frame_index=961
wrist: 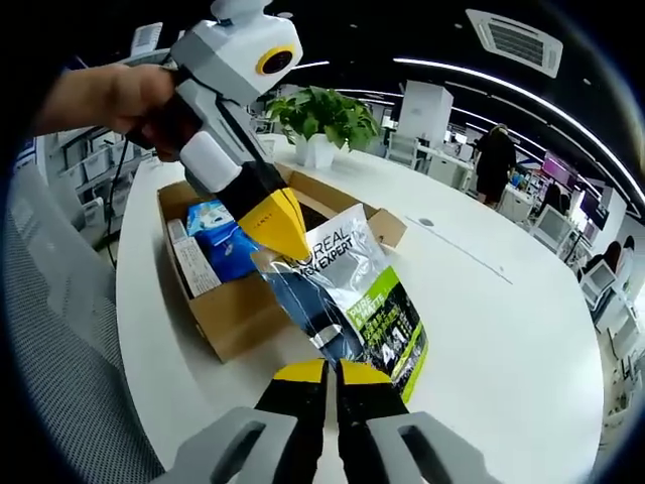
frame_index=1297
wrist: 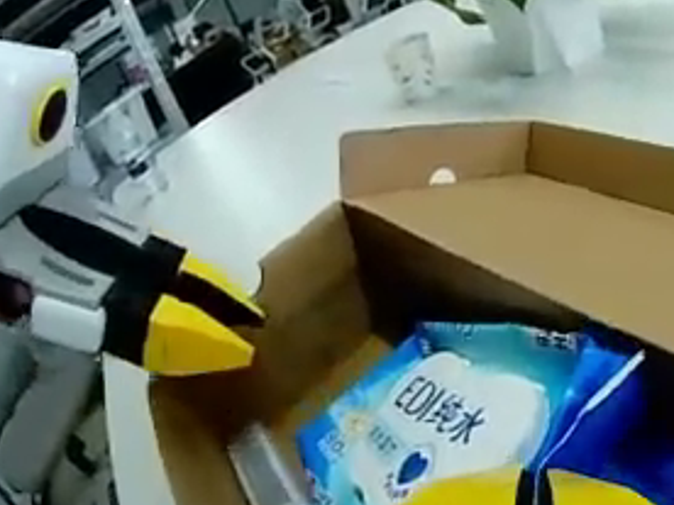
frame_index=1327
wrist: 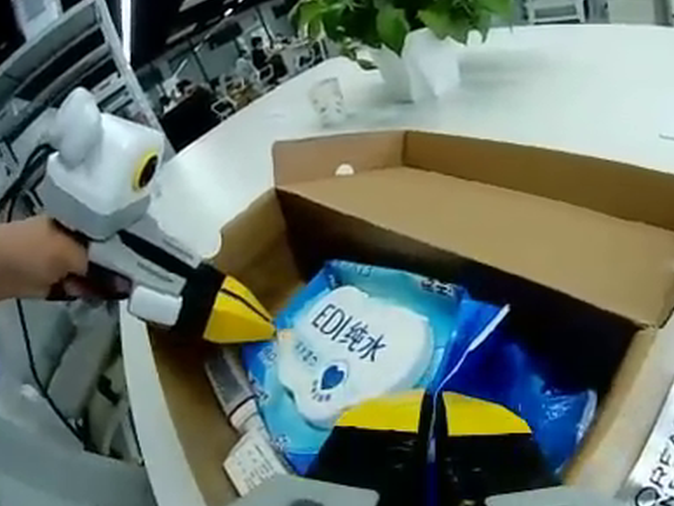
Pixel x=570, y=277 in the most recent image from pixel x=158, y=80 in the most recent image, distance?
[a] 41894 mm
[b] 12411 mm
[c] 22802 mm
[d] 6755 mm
[d] 6755 mm
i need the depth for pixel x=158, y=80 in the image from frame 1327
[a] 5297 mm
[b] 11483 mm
[a] 5297 mm
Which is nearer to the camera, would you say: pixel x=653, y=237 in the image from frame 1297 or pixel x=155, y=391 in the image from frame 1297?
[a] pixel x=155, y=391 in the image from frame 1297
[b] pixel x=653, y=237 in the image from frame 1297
[b] pixel x=653, y=237 in the image from frame 1297
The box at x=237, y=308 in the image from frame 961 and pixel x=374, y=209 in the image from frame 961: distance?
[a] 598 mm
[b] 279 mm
[b] 279 mm
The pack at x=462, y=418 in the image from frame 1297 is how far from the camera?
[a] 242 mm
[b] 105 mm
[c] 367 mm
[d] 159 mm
[d] 159 mm
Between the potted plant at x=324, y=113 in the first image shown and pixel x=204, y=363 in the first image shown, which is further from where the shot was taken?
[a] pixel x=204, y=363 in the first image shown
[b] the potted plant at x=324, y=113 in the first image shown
[b] the potted plant at x=324, y=113 in the first image shown
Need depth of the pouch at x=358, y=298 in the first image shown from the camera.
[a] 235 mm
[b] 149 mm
[b] 149 mm
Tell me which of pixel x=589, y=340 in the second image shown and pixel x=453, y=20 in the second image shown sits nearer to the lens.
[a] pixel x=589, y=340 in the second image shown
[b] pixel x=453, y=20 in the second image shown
[a] pixel x=589, y=340 in the second image shown
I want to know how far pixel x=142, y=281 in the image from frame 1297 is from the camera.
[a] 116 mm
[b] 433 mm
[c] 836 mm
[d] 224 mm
[d] 224 mm
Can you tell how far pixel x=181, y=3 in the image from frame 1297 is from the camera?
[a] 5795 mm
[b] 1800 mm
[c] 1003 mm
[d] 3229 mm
[a] 5795 mm
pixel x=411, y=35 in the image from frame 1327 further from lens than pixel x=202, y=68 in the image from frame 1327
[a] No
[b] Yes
[a] No
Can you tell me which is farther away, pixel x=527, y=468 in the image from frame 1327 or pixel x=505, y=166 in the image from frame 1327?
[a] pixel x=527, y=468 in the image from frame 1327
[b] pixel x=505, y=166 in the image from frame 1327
[b] pixel x=505, y=166 in the image from frame 1327
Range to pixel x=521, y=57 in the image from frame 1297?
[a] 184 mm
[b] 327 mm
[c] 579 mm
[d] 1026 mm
[c] 579 mm
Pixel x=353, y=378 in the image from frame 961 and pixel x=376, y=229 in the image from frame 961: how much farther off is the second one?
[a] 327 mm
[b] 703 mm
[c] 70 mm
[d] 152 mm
[d] 152 mm
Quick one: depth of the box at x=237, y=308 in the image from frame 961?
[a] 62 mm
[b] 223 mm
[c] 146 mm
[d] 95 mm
[c] 146 mm
